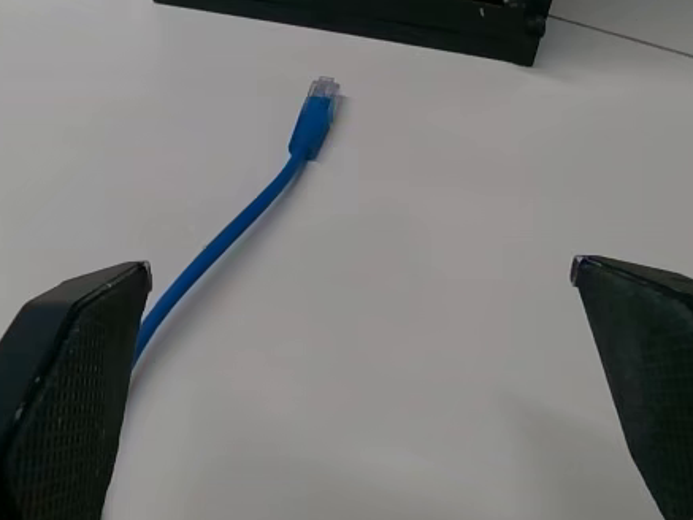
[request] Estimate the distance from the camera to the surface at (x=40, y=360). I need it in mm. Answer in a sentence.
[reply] Its depth is about 65 millimetres.
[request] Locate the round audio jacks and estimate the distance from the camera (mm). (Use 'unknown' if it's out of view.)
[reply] unknown
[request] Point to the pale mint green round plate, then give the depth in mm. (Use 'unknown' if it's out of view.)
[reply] unknown
